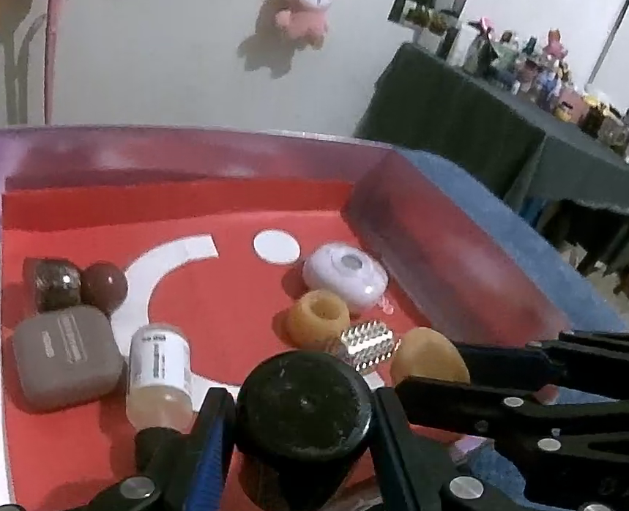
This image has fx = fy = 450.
[request] Determine whether the black-capped jar at (302,416) is positioned at a distance of less than 16 cm from the camera. True or false?
[reply] true
[request] How far does the camera sit from pixel (622,306)? Report lengths in centimetres. A rough figure will do. Leave out the unit.
[reply] 218
[request] What's the range from the camera to pixel (138,463)? Report lengths in centimetres. A rough figure will do. Leave out the unit.
[reply] 15
[request] From the camera, how far is pixel (190,329)? Report lengths in centimetres. A rough figure will do. Leave out the unit.
[reply] 23
[request] Given pixel (87,248) and pixel (301,167), return the one closer to the camera.
[reply] pixel (87,248)
[request] depth from camera for pixel (177,426)
Report lengths in centimetres. A rough figure will do. Leave out the unit.
[reply] 16
